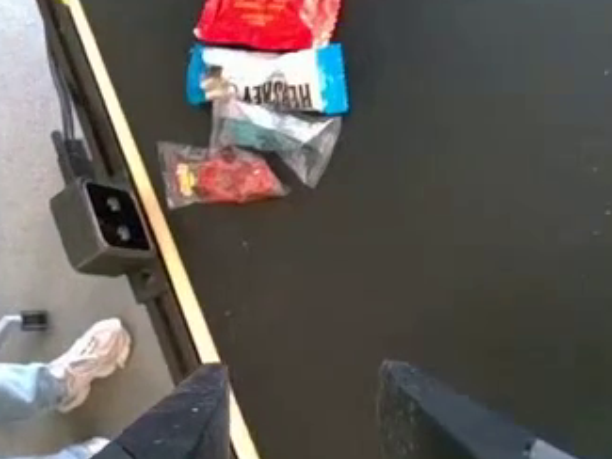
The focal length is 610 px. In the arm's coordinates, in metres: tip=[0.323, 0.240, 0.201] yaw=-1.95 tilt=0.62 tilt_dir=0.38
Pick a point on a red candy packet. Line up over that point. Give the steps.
Red candy packet: at (273, 0)
Where the gripper would land: (467, 352)
Error right in the picture ~ -0.091 m
Error up in the picture ~ 0.188 m
Picture right, in the arm's axes = (cos(yaw), sin(yaw)) = (cos(-1.95), sin(-1.95)) = (-0.370, -0.929)
Picture up, in the arm's axes = (-sin(yaw), cos(yaw)) = (0.929, -0.370)
Move = error right * picture right + error up * picture up = -0.091 * (-0.370, -0.929) + 0.188 * (0.929, -0.370) = (0.208, 0.015) m
Target = tip + move = (0.323, 0.240) + (0.208, 0.015) = (0.531, 0.255) m
Length of the move = sqrt(0.208**2 + 0.015**2) = 0.209 m
Lined up already (within 0.02 m)? 0.209 >= 0.02, so no
